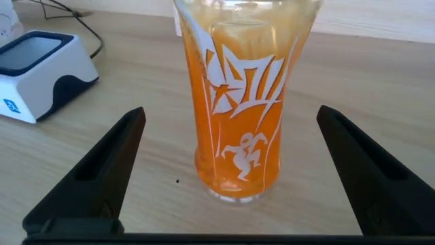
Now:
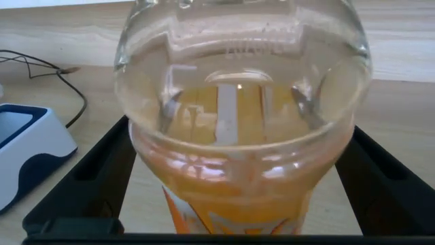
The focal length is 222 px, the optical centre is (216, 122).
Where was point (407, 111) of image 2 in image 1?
[402, 66]
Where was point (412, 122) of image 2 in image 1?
[404, 75]
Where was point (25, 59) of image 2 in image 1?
[40, 0]
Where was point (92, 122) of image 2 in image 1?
[109, 59]
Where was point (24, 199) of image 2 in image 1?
[59, 111]
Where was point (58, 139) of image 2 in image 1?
[82, 66]
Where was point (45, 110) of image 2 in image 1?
[72, 37]
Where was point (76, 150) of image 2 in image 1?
[97, 78]
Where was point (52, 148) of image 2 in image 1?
[78, 72]
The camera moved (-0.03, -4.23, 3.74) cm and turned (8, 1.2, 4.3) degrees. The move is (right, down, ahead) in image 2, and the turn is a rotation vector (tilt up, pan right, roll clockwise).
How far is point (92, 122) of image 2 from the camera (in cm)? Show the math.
Match in image 1: (109, 59)
Lens distortion: small
With the camera's turn undone = (109, 59) rotated by (-8, -1.2, -4.3) degrees = (103, 99)
Shift in y = 99 - 122 = -23 px
Pixels from centre = 99 - 122 = -23 px
Depth = (focal length * move down - pixels from centre * move ahead) / shift = (222 * (-4.23) - (-23) * 3.74) / (-23) = (-939.06 - (-86.02)) / (-23) = -853.04 / (-23) = 37.1 cm
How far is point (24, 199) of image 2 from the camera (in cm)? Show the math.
Match in image 1: (59, 111)
Lens distortion: small
With the camera's turn undone = (59, 111) rotated by (-8, -1.2, -4.3) degrees = (52, 154)
Shift in y = 154 - 199 = -45 px
Pixels from centre = 154 - 122 = 32 px
Depth = (focal length * move down - pixels from centre * move ahead) / shift = (222 * (-4.23) - 32 * 3.74) / (-45) = (-939.06 - 119.68) / (-45) = -1058.74 / (-45) = 23.5 cm
